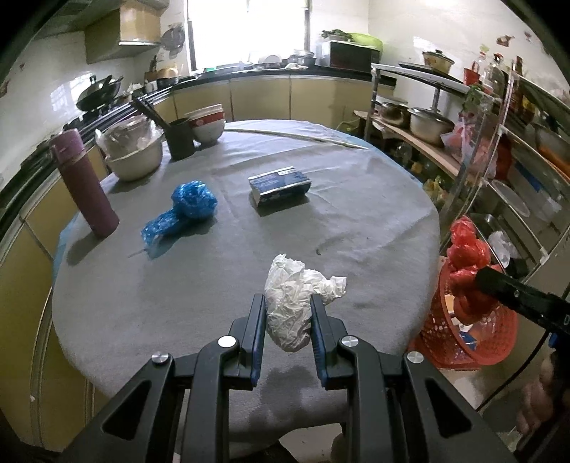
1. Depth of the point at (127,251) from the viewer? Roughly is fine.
around 12 inches
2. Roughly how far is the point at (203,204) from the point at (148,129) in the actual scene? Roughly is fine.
around 13 inches
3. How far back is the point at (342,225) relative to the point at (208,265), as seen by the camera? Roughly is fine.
around 2 inches
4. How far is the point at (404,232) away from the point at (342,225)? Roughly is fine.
around 4 inches
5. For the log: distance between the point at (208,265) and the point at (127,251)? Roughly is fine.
around 6 inches
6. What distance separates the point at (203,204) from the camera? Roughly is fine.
around 12 inches
